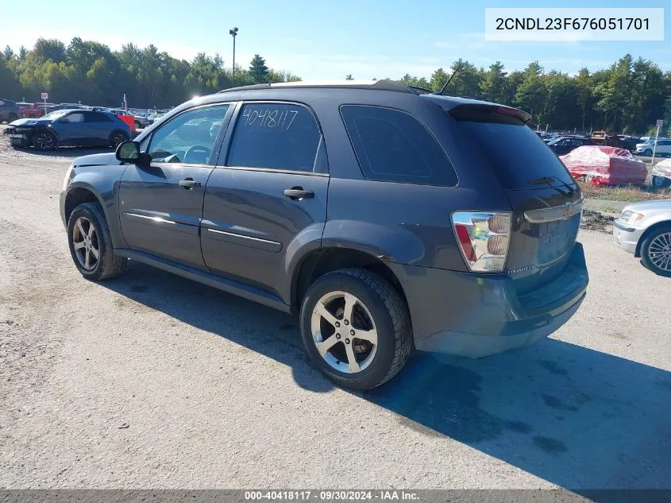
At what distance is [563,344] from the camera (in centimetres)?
419

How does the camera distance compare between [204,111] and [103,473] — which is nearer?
[103,473]

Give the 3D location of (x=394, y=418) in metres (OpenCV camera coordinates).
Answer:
(0.35, 1.00, 3.05)

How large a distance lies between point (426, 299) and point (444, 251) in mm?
309

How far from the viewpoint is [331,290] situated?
3.25 meters

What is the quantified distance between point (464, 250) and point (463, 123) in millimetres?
788

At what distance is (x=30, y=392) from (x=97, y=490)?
1105mm

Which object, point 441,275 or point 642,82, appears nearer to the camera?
point 441,275

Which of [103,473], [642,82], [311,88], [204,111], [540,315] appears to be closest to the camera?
[103,473]

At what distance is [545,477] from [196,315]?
298cm

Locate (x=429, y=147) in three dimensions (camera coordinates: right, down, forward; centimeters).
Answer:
(55, -61, 298)

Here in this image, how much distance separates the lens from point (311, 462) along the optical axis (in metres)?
2.62

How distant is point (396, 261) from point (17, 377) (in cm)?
254

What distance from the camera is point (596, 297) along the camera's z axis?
539 centimetres

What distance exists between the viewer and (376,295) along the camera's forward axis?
304cm

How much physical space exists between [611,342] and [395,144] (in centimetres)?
266

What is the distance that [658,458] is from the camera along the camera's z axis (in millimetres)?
2750

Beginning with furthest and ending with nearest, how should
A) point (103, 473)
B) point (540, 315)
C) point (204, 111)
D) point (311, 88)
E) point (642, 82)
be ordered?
point (642, 82) > point (204, 111) > point (311, 88) > point (540, 315) > point (103, 473)

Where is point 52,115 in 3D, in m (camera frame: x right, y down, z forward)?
(-11.43, -5.49, 20.64)

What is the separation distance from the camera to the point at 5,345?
371cm

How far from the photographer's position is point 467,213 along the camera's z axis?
2.74m

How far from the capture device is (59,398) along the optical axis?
3.08 m

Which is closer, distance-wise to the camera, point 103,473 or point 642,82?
point 103,473
